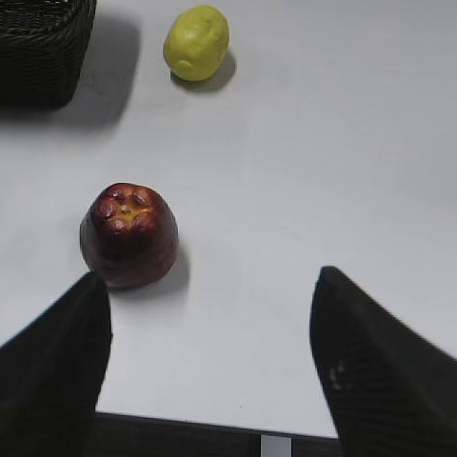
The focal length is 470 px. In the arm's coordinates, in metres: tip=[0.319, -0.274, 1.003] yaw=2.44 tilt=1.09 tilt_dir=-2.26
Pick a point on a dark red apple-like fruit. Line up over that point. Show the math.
Dark red apple-like fruit: pixel (130, 236)
Where the gripper would land: below the image
Offset right in the image ≈ -0.058 m
Offset up in the image ≈ 0.133 m
Image right, in the arm's axes = (cos(yaw), sin(yaw)) = (cos(2.44), sin(2.44)) = (-0.764, 0.645)
Image up, in the arm's axes = (-sin(yaw), cos(yaw)) = (-0.645, -0.764)
Move = offset right * image right + offset up * image up = -0.058 * (-0.764, 0.645) + 0.133 * (-0.645, -0.764) = (-0.041, -0.139) m
Target = tip + move = (0.319, -0.274) + (-0.041, -0.139) = (0.278, -0.413) m
Length of the move = sqrt((-0.041)^2 + (-0.139)^2) = 0.145 m
Lined up already (within 0.02 m)? 0.145 >= 0.02, so no
